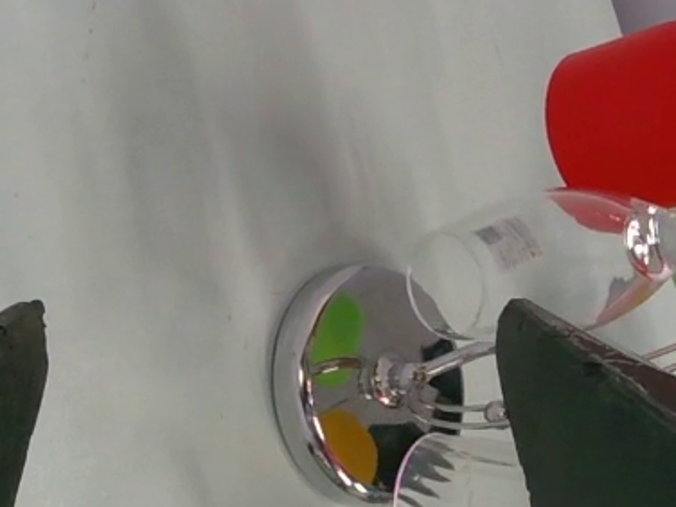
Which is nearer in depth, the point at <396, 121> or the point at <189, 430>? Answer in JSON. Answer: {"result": "point at <189, 430>"}
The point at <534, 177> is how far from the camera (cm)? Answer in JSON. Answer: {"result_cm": 66.7}
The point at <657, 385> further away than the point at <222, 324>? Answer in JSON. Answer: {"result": false}
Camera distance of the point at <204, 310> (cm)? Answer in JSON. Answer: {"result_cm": 41.6}
